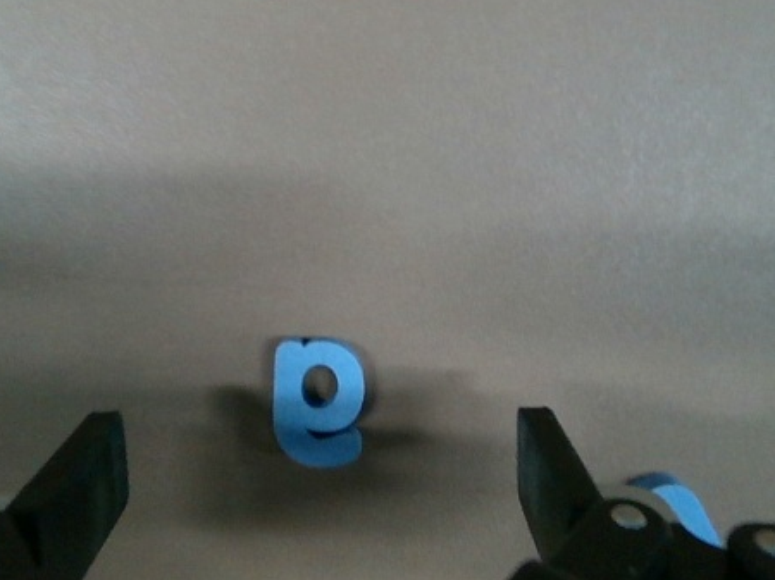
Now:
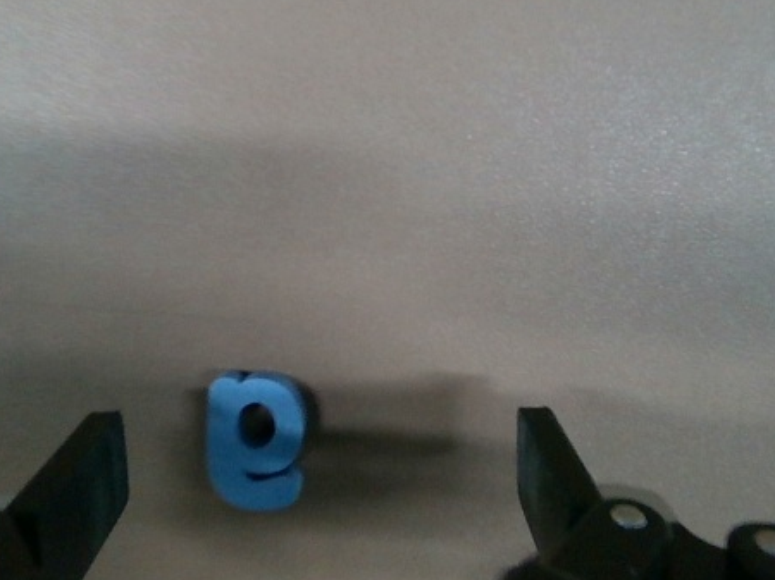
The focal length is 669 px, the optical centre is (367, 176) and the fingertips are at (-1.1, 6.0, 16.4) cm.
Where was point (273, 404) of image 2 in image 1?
[337, 366]
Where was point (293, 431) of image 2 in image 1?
[355, 391]
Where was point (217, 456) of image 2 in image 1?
[282, 414]
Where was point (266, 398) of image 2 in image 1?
[329, 360]
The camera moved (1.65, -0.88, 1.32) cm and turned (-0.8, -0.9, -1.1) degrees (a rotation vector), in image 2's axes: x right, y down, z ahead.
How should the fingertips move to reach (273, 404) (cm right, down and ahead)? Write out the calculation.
Same point in image 1: (337, 366)
Lens distortion: small
Corrected for the turn = (337, 366) rotated by (0.8, 0.9, 1.1) degrees = (344, 355)
Disparity in x = 344 - 273 = 71 px
Pixels from centre = 344 - 367 = -23 px
Depth = (focal length * move right - pixels from centre * move ahead) / disparity = (669 * 1.65 - (-23) * 1.32) / 71 = (1103.85 - (-30.36)) / 71 = 1134.21 / 71 = 16.0 cm
Right of the camera = (x - centre x) * depth / focal length = (273 - 367) * 16.0 / 669 = -2.2 cm
Down from the camera = (y - centre y) * depth / focal length = (404 - 176) * 16.0 / 669 = 5.5 cm
Offset = (right, down, depth) - fingertips = (-2.2, 5.5, 16.0) - (-1.1, 6.0, 16.4) = (-1.1, -0.5, -0.4) cm
Between the fingers? yes
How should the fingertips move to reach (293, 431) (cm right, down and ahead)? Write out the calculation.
Same point in image 1: (355, 391)
Lens distortion: small
Corrected for the turn = (355, 391) rotated by (0.8, 0.9, 1.1) degrees = (362, 381)
Disparity in x = 362 - 293 = 69 px
Pixels from centre = 362 - 367 = -5 px
Depth = (focal length * move right - pixels from centre * move ahead) / disparity = (669 * 1.65 - (-5) * 1.32) / 69 = (1103.85 - (-6.6)) / 69 = 1110.45 / 69 = 16.1 cm
Right of the camera = (x - centre x) * depth / focal length = (293 - 367) * 16.1 / 669 = -1.8 cm
Down from the camera = (y - centre y) * depth / focal length = (431 - 176) * 16.1 / 669 = 6.1 cm
Offset = (right, down, depth) - fingertips = (-1.8, 6.1, 16.1) - (-1.1, 6.0, 16.4) = (-0.7, 0.1, -0.3) cm
Between the fingers? yes
